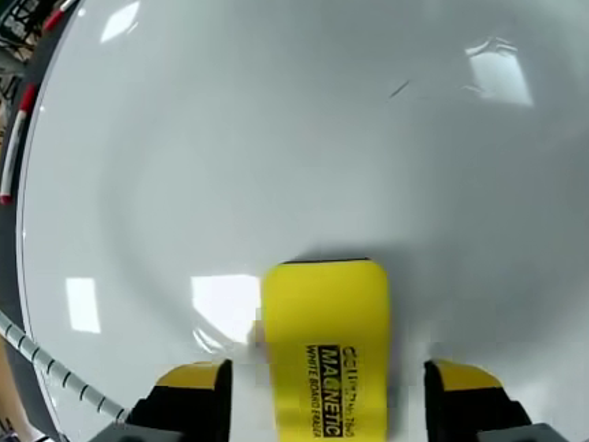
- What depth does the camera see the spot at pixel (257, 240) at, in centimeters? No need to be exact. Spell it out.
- fourteen centimetres
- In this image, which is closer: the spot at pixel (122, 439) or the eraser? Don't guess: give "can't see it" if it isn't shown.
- the spot at pixel (122, 439)
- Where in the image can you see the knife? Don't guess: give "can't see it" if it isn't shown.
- can't see it
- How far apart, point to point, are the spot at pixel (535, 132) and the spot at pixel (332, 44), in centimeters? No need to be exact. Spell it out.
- thirteen centimetres
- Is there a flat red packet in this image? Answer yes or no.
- no
